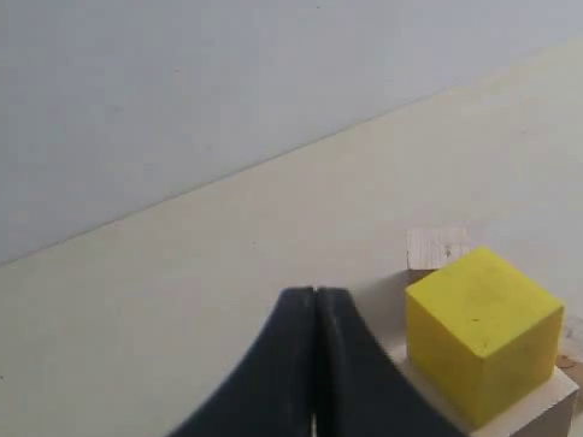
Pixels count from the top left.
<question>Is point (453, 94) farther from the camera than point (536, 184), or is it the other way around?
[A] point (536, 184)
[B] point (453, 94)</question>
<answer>[B] point (453, 94)</answer>
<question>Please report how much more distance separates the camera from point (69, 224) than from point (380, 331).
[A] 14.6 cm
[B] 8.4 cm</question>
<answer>[A] 14.6 cm</answer>
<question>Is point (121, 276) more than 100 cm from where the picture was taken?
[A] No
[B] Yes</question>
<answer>[A] No</answer>
